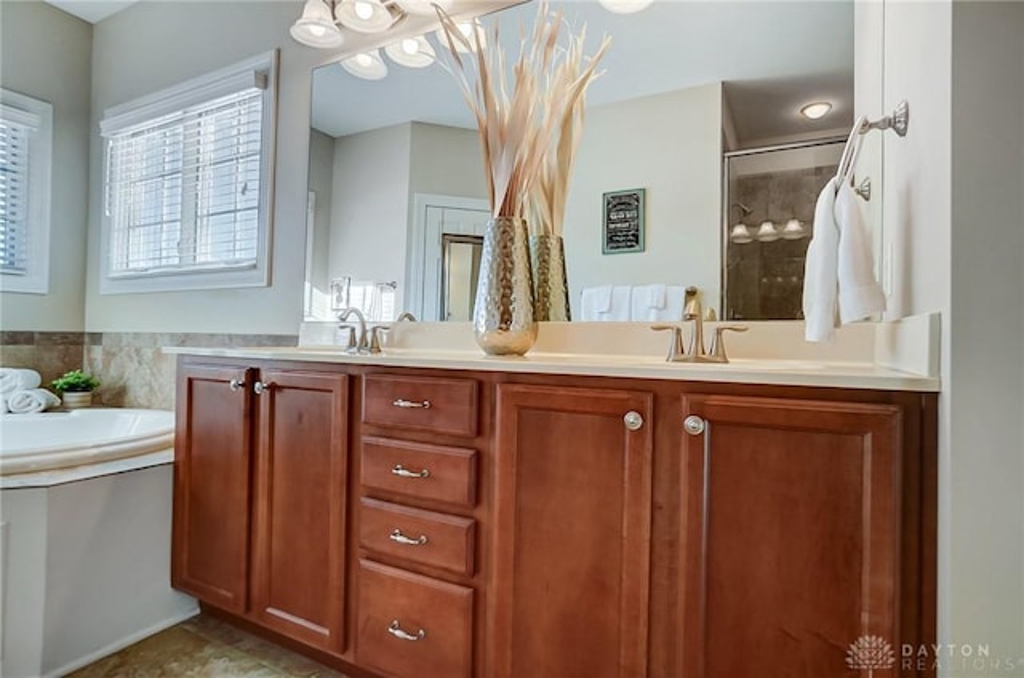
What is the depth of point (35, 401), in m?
2.594
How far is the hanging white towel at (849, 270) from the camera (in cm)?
106.1
